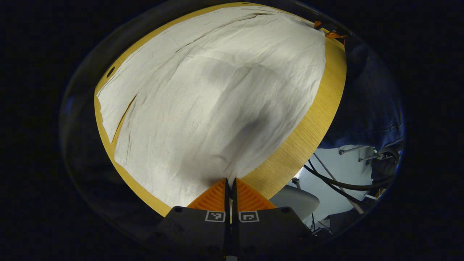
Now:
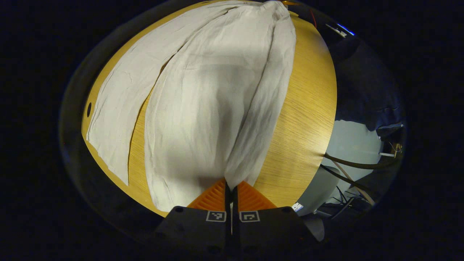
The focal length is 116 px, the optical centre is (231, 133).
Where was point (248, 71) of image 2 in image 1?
[242, 68]
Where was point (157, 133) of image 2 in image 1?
[150, 103]
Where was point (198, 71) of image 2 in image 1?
[201, 61]
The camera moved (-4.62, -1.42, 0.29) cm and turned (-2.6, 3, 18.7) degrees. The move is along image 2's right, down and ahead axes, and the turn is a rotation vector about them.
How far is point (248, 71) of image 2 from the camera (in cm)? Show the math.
Same point in image 1: (242, 68)
Lens distortion: too large to triangulate
Depth by eye ≈ 12.5 cm
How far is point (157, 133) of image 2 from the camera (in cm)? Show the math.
Same point in image 1: (150, 103)
Lens distortion: too large to triangulate
Depth by eye ≈ 13.3 cm
